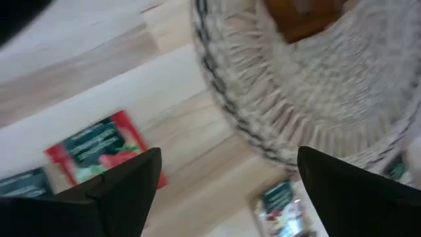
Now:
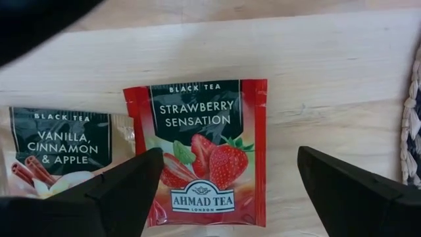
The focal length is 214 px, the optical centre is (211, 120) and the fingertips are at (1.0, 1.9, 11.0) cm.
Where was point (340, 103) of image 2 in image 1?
[175, 103]
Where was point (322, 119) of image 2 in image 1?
[171, 116]
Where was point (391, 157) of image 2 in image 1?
[221, 120]
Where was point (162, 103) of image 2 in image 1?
[72, 148]
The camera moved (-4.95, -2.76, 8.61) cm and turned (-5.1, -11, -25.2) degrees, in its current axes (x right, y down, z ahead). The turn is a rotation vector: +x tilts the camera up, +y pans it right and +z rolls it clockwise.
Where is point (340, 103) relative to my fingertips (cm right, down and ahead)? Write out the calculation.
Match in image 1: (175, 103)
Lens distortion: small
With the camera's turn undone = (175, 103) rotated by (5.1, 11, 25.2) degrees = (230, 80)
Parallax in x = 230 - 340 = -110 px
Pixels from centre = 230 - 211 = 19 px
Depth = (focal length * move right - pixels from centre * move ahead) / parallax = (214 * (-4.95) - 19 * 8.61) / (-110) = (-1059.3 - 163.59) / (-110) = -1222.89 / (-110) = 11.1 cm
Right of the camera = (x - centre x) * depth / focal length = (340 - 211) * 11.1 / 214 = 6.7 cm
Down from the camera = (y - centre y) * depth / focal length = (103 - 120) * 11.1 / 214 = -0.9 cm
Offset = (right, down, depth) - fingertips = (6.7, -0.9, 11.1) - (1.0, 1.9, 11.0) = (5.7, -2.8, 0.1) cm
Between the fingers? no
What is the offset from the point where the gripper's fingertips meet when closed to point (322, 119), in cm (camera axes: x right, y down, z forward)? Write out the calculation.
Match in image 1: (171, 116)
Lens distortion: small
With the camera's turn undone = (171, 116) rotated by (5.1, 11, 25.2) degrees = (221, 90)
Parallax in x = 221 - 322 = -101 px
Pixels from centre = 221 - 211 = 10 px
Depth = (focal length * move right - pixels from centre * move ahead) / parallax = (214 * (-4.95) - 10 * 8.61) / (-101) = (-1059.3 - 86.1) / (-101) = -1145.4 / (-101) = 11.3 cm
Right of the camera = (x - centre x) * depth / focal length = (322 - 211) * 11.3 / 214 = 5.9 cm
Down from the camera = (y - centre y) * depth / focal length = (119 - 120) * 11.3 / 214 = -0.1 cm
Offset = (right, down, depth) - fingertips = (5.9, -0.1, 11.3) - (1.0, 1.9, 11.0) = (4.9, -2.0, 0.3) cm
Between the fingers? maybe
